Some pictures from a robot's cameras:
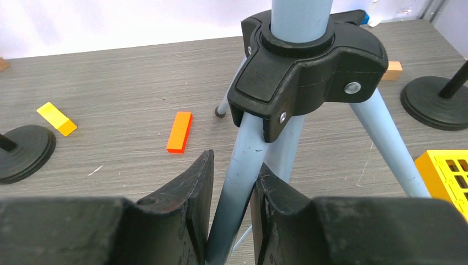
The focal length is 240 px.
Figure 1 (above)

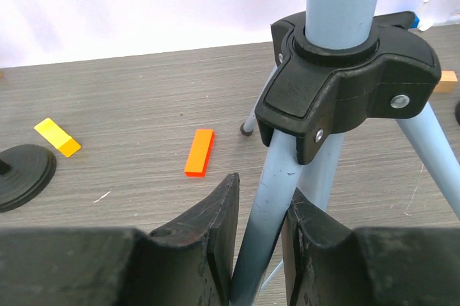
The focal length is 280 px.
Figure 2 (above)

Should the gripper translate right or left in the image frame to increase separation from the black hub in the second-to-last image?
Right
